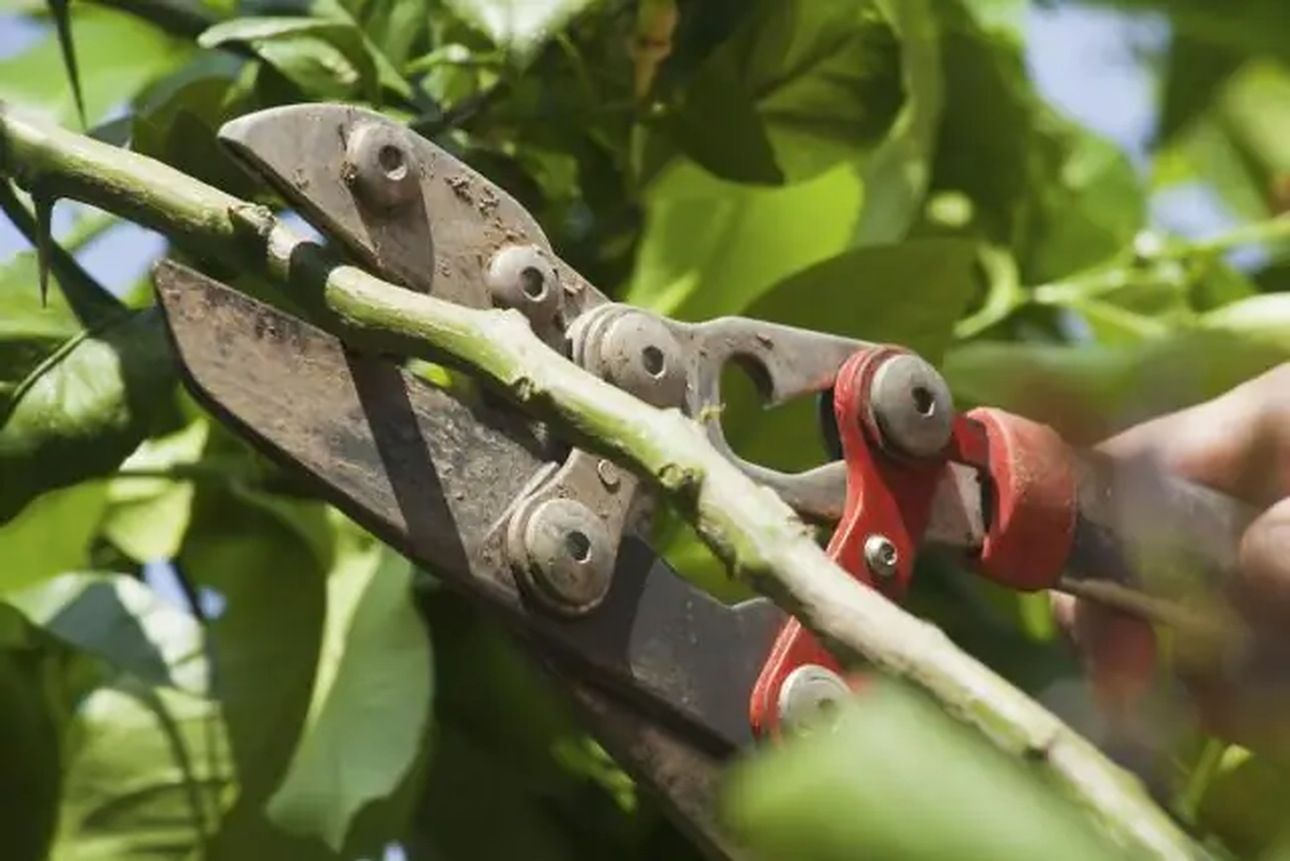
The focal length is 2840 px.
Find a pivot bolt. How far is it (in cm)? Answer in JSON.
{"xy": [567, 555], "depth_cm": 38.7}
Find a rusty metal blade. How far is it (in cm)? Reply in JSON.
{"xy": [456, 497], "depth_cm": 38.6}
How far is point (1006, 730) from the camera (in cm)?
26.9
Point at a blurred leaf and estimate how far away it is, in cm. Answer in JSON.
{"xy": [259, 626], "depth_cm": 48.1}
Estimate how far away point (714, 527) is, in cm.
29.7
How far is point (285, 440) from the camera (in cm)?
36.8
